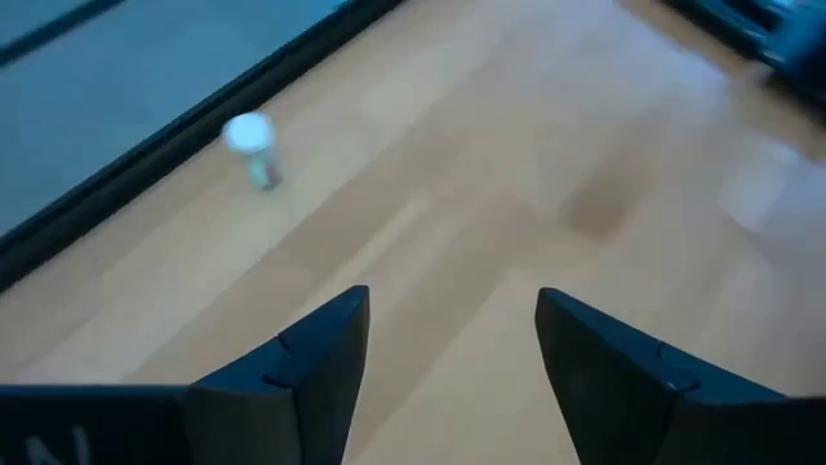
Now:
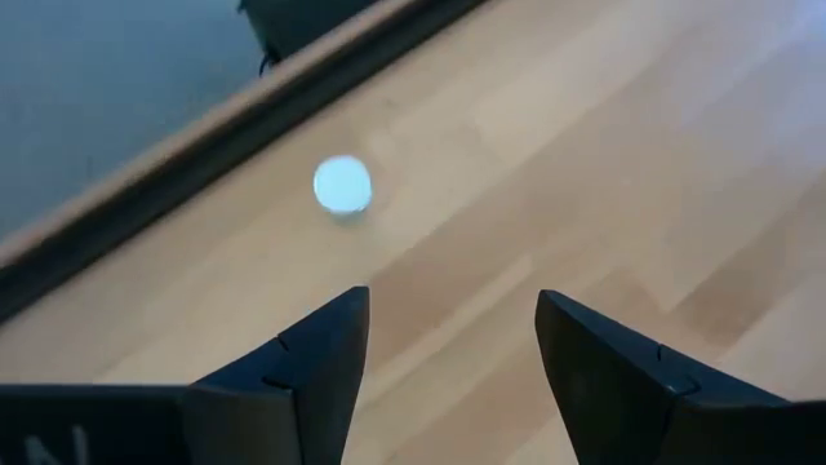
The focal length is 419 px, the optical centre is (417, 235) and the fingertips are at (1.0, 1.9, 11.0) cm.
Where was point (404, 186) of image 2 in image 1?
[310, 157]
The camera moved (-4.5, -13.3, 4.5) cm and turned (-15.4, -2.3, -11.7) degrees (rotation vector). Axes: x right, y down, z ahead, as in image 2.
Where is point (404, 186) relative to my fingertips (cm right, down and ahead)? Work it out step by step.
In image 1: (310, 157)
Lens distortion: small
Without the rotation = (310, 157) rotated by (15.4, 2.3, 11.7) degrees = (350, 12)
Disparity in y = 12 - 186 = -174 px
Pixels from centre = 12 - 235 = -223 px
Depth = (focal length × move down - pixels from centre × move ahead) / disparity = (419 × (-13.3) - (-223) × 4.5) / (-174) = (-5572.7 - (-1003.5)) / (-174) = -4569.2 / (-174) = 26.3 cm
Right of the camera = (x - centre x) × depth / focal length = (404 - 417) × 26.3 / 419 = -0.8 cm
Down from the camera = (y - centre y) × depth / focal length = (186 - 235) × 26.3 / 419 = -3.1 cm
From the fingertips = (right, down, depth) - fingertips = (-0.8, -3.1, 26.3) - (1.0, 1.9, 11.0) = (-1.8, -5.0, 15.3) cm
Is that point where the fingertips would close? no
